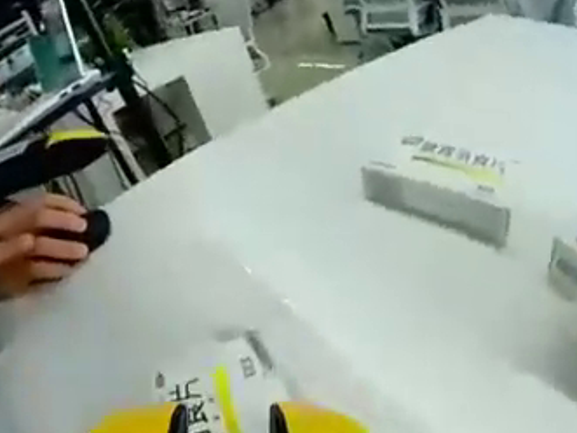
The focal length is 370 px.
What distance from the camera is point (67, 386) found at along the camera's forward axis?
0.22m

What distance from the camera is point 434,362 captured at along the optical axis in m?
0.18

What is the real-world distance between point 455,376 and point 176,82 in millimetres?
1984

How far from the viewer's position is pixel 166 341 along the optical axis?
24.0 cm

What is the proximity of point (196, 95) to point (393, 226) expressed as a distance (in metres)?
1.88

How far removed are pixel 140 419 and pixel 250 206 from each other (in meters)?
0.27

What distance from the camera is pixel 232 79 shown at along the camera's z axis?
2030 millimetres

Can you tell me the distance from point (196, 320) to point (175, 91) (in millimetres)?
1855

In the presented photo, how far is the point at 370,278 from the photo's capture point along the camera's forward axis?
244mm

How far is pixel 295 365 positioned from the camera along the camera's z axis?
20.4cm

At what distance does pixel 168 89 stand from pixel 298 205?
1774 mm

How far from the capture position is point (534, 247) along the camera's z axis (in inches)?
8.73

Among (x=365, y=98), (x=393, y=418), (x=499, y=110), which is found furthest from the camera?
(x=365, y=98)

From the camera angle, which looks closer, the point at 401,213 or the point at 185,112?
the point at 401,213

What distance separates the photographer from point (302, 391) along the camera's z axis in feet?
0.62

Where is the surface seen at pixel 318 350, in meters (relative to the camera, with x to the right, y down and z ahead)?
(0.019, 0.078, 0.209)

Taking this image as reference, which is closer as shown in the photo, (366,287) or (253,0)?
(366,287)

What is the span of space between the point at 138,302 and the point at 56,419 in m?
0.12

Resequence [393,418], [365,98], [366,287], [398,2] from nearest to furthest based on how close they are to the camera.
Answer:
1. [393,418]
2. [366,287]
3. [365,98]
4. [398,2]

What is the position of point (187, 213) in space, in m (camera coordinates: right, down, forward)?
(-0.103, -0.003, 0.372)

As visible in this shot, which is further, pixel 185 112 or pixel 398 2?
pixel 398 2

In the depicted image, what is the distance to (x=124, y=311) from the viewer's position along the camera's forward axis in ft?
0.91

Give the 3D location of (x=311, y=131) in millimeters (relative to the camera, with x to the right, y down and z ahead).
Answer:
(30, -104, 452)
